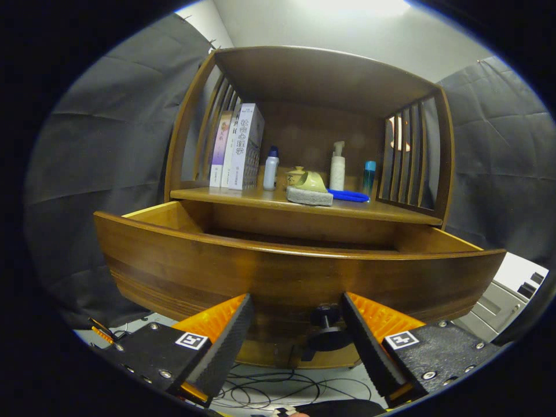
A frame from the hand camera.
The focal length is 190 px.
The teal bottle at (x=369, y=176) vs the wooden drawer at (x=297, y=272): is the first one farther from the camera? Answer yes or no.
Yes
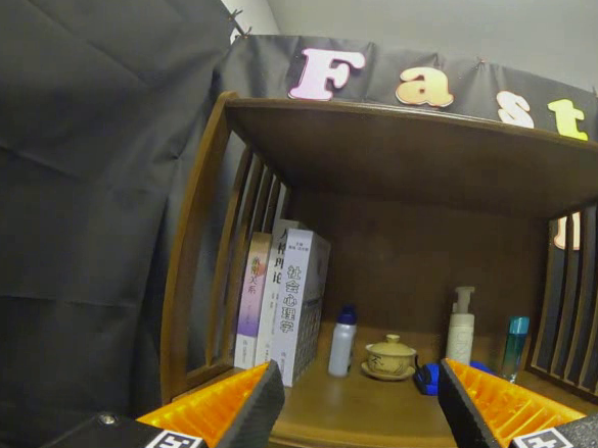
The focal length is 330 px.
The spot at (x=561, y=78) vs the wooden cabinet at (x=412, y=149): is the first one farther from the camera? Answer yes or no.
Yes
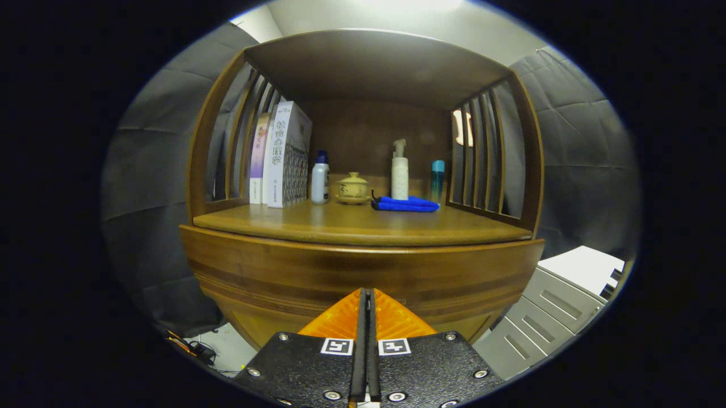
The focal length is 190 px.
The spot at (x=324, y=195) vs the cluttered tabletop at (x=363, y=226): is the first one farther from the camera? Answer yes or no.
Yes
